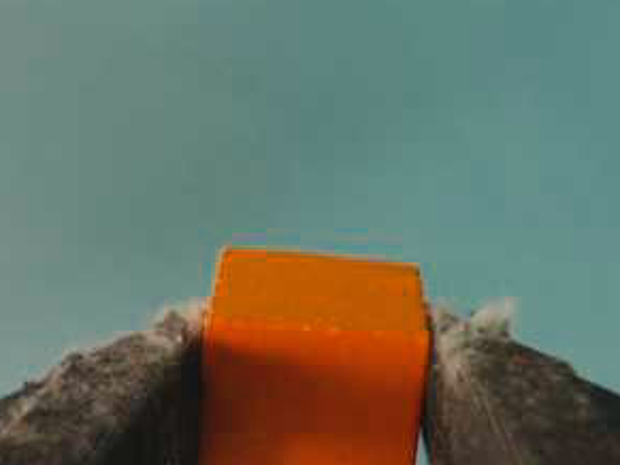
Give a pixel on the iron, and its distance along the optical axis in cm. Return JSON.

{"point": null, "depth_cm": null}

how far apart the surface at (243, 333) and the block located at (312, 387)
(Unit: cm) Round it. Return JSON.

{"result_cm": 1}

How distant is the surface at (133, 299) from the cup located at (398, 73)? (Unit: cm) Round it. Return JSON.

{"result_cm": null}

